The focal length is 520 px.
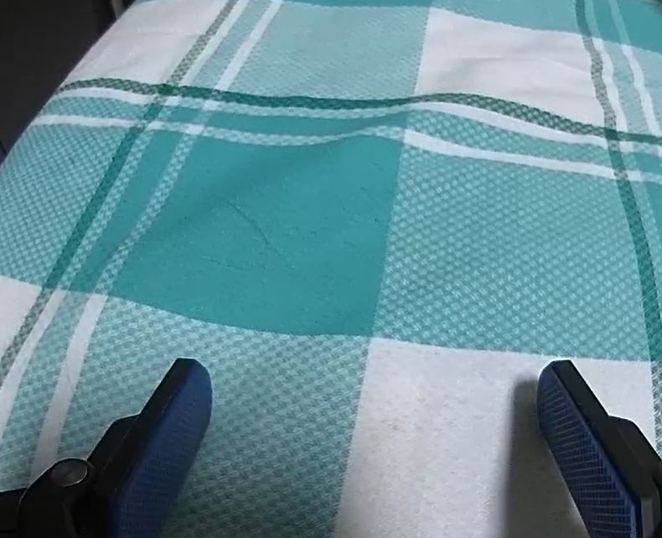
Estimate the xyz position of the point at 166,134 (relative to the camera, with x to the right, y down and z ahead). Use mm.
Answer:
(-60, -48, 177)

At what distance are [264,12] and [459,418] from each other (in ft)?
0.661

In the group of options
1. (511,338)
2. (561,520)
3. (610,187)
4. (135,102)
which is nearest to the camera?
(561,520)

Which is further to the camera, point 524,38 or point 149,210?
point 524,38

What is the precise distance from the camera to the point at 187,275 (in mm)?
141

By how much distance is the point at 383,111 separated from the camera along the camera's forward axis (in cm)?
17.9

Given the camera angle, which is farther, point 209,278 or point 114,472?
point 209,278

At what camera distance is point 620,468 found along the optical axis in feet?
0.240

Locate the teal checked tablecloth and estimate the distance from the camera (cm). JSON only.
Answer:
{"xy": [340, 211], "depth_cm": 15.2}

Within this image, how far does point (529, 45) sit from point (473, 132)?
0.074 metres

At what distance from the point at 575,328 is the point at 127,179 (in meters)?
0.147

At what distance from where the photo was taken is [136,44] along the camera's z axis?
0.704 feet

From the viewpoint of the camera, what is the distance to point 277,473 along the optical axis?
4.39 inches

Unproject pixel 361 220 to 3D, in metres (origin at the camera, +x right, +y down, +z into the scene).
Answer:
(0.009, -0.014, 0.150)

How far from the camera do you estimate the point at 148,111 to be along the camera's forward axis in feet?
0.607

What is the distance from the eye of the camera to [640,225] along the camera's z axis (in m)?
0.147

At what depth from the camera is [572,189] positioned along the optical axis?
15.6 centimetres

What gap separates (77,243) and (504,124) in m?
0.151
